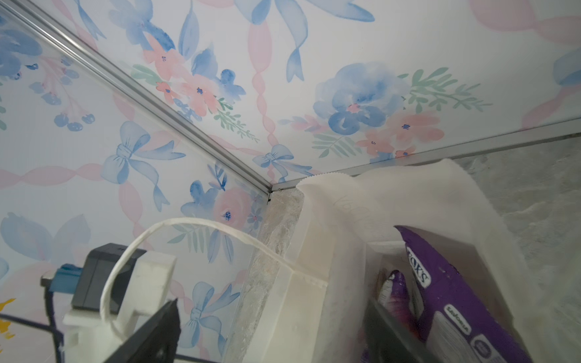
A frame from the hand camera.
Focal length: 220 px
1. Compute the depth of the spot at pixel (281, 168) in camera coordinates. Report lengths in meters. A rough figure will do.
That's 0.66 meters.
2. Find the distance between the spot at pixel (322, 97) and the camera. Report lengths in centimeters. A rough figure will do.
I'd estimate 42 centimeters.
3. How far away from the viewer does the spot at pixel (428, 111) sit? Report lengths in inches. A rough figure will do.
Its depth is about 15 inches.
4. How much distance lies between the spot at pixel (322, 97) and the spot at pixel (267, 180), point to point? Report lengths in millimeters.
roughly 377 millimeters
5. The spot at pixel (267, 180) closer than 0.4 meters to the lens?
no
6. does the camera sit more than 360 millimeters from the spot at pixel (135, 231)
yes
